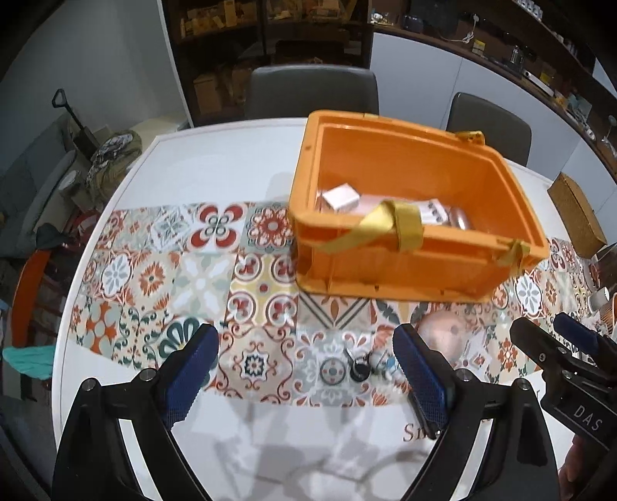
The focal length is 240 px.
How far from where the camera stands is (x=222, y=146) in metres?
0.471

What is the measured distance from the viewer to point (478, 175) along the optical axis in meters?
0.282

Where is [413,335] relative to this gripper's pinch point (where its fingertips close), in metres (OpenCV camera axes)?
(0.049, -0.001, -0.034)

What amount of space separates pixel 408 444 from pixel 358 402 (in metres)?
0.092

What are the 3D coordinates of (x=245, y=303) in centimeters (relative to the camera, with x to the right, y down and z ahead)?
(-7.8, 5.3, 29.6)

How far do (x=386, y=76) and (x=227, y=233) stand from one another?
89.9 cm

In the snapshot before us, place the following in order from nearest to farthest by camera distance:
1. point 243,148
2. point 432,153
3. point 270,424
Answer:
point 270,424 < point 432,153 < point 243,148

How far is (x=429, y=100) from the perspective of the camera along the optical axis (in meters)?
0.749

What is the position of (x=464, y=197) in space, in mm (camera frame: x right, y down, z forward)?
(272, -111, 329)

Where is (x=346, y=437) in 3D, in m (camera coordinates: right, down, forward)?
(0.047, 0.201, 0.214)

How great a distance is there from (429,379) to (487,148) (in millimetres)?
360

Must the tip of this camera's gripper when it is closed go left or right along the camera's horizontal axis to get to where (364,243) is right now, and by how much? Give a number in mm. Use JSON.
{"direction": "right", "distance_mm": 46}

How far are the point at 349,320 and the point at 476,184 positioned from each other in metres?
0.297

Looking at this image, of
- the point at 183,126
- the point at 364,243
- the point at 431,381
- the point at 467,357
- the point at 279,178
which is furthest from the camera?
the point at 183,126

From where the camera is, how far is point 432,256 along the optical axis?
0.191 metres

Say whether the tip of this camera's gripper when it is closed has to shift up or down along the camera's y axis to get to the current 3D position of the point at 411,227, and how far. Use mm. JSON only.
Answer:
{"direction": "up", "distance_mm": 61}

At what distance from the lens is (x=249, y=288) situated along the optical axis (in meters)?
0.306

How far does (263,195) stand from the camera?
15.27 inches

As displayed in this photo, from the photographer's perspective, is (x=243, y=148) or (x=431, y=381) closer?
(x=431, y=381)

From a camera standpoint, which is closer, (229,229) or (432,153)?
(432,153)

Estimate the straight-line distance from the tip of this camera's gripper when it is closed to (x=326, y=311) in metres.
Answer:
0.164

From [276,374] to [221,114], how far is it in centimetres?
128.0

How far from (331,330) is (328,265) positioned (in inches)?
3.31

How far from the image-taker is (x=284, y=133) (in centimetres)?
48.7

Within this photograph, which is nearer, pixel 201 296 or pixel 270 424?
pixel 270 424

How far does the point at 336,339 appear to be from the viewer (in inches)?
10.75

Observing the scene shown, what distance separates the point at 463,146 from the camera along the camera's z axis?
254 mm
